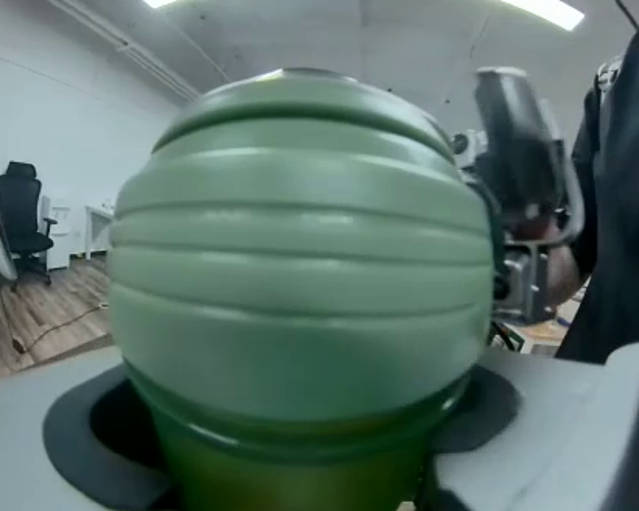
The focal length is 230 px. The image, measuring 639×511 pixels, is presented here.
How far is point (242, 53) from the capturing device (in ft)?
9.671

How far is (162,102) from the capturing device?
108.03 inches

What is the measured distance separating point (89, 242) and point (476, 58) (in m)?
5.769

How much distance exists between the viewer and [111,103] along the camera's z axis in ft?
6.430

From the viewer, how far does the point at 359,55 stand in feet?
8.997

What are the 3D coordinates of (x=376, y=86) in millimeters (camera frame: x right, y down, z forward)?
(1083, -2971, 3510)

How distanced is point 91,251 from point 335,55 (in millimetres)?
4633

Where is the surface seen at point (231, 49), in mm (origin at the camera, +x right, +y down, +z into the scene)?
(-1400, -3385, 2808)

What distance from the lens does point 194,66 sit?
2.862 meters

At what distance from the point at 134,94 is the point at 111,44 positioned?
30.94 inches

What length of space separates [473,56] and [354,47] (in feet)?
5.423

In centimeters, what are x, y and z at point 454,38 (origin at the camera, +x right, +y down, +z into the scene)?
(175.2, -257.9, 196.9)

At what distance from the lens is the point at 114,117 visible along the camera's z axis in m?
2.096

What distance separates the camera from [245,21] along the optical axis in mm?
2145

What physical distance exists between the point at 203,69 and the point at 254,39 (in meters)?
1.203

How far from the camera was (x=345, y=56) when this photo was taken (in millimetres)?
2831

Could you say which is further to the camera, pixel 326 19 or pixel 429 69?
pixel 429 69

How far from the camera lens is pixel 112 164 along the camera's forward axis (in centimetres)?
235.4

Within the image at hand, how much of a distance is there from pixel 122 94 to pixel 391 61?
3.921m

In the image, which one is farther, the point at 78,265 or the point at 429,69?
the point at 429,69
